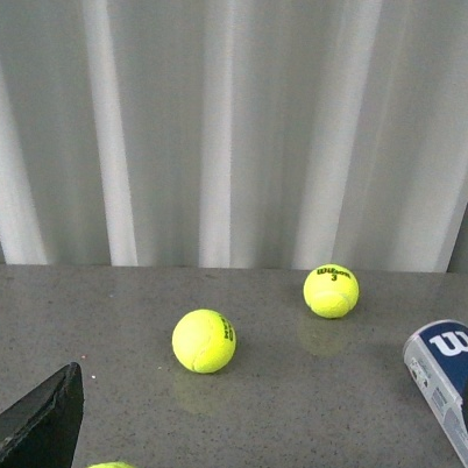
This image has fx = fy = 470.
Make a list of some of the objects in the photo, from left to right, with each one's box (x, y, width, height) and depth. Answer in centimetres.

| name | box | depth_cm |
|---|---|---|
| yellow tennis ball | [172, 309, 64, 65] | 47.1 |
| yellow tennis ball | [303, 264, 57, 55] | 57.1 |

